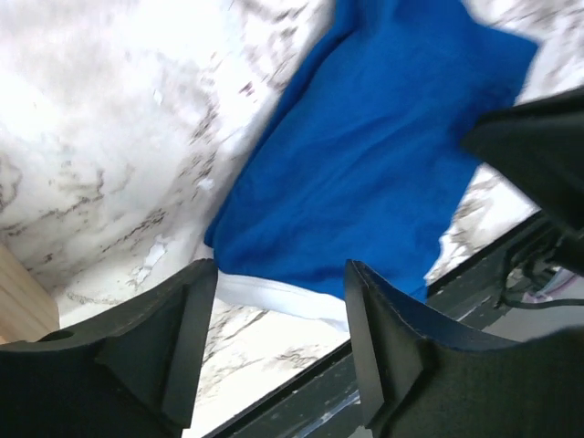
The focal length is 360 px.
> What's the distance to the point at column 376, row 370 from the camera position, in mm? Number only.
97
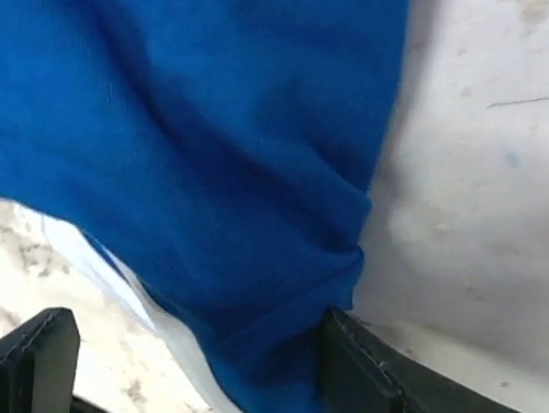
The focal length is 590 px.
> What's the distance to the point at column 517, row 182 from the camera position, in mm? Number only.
131
